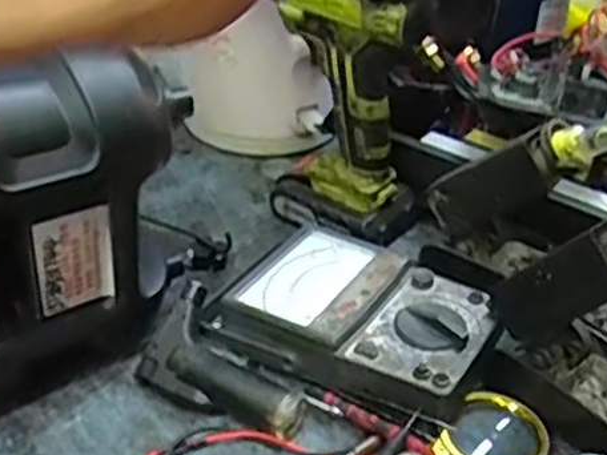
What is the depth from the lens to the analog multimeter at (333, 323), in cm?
56.3
